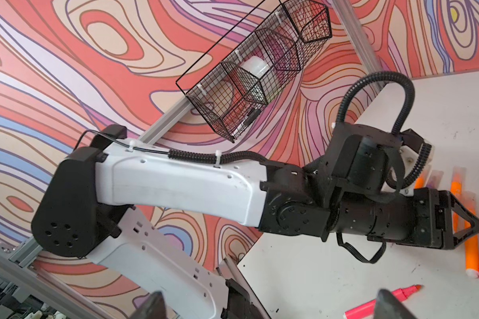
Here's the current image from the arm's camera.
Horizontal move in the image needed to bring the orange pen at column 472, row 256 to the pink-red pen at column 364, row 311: left.
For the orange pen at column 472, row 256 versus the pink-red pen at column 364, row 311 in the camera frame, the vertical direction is up.
